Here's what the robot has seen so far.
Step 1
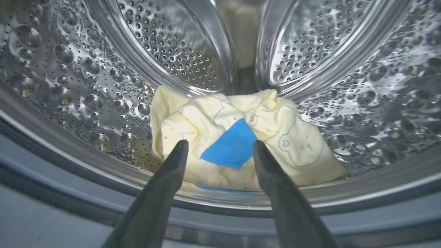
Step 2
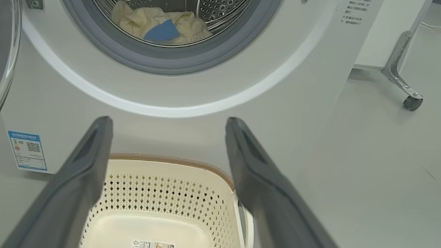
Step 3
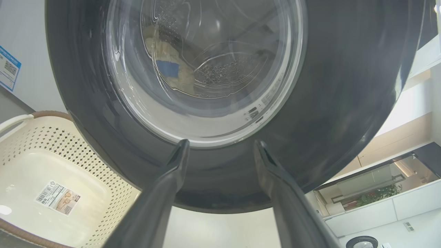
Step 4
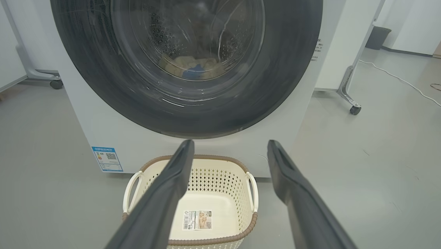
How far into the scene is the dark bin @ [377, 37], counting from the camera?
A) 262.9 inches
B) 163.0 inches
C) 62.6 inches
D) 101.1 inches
D) 101.1 inches
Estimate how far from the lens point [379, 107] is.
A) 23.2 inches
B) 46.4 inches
B) 46.4 inches
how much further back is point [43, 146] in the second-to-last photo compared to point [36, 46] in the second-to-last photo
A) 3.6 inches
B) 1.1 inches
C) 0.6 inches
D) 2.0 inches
A) 3.6 inches
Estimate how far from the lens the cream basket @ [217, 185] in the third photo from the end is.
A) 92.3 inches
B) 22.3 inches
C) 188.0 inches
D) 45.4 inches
B) 22.3 inches
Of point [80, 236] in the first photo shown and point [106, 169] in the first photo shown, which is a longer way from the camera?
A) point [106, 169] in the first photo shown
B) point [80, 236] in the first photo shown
A) point [106, 169] in the first photo shown
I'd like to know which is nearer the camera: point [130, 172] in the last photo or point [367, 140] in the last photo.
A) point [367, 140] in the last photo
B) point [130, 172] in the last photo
B) point [130, 172] in the last photo
